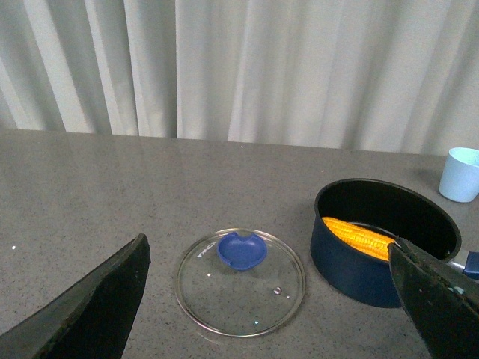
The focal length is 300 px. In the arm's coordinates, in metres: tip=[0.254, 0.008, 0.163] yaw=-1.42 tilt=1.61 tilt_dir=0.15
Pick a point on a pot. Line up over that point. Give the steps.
Pot: at (359, 270)
Spot straight below the gripper: below the image
Error right in the image: about 0.133 m
Error up in the image: about 0.171 m
Image right, in the arm's axes = (cos(yaw), sin(yaw)) = (cos(-1.42), sin(-1.42)) = (0.150, -0.989)
Image up, in the arm's axes = (-sin(yaw), cos(yaw)) = (0.989, 0.150)
Move = error right * image right + error up * image up = 0.133 * (0.150, -0.989) + 0.171 * (0.989, 0.150) = (0.189, -0.106) m
New position = tip + move = (0.254, 0.008) + (0.189, -0.106) = (0.443, -0.098) m
Length of the move = sqrt(0.189^2 + (-0.106)^2) = 0.217 m
Lined up before the move (within 0.02 m)? 0.217 >= 0.02, so no
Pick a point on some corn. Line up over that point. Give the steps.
Corn: at (358, 236)
Spot straight below the gripper: below the image
Error right in the image: about 0.146 m
Error up in the image: about 0.216 m
Image right, in the arm's axes = (cos(yaw), sin(yaw)) = (cos(-1.42), sin(-1.42)) = (0.150, -0.989)
Image up, in the arm's axes = (-sin(yaw), cos(yaw)) = (0.989, 0.150)
Move = error right * image right + error up * image up = 0.146 * (0.150, -0.989) + 0.216 * (0.989, 0.150) = (0.236, -0.112) m
New position = tip + move = (0.254, 0.008) + (0.236, -0.112) = (0.490, -0.104) m
Length of the move = sqrt(0.236^2 + (-0.112)^2) = 0.261 m
Lined up before the move (within 0.02 m)? 0.261 >= 0.02, so no
